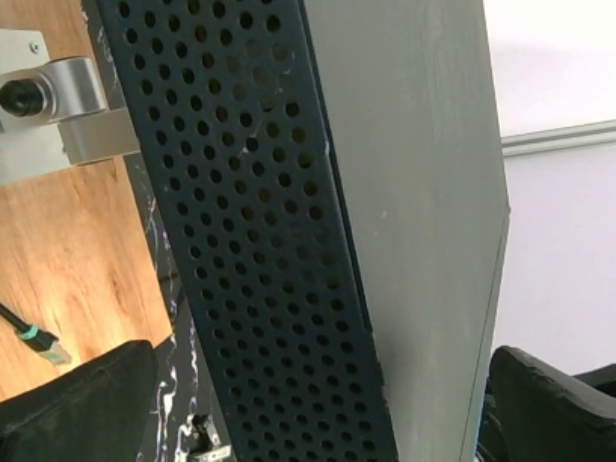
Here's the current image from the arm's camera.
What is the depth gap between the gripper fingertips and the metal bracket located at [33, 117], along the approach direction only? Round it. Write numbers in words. Twenty-five centimetres.
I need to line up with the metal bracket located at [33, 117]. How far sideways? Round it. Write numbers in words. Nineteen centimetres left.
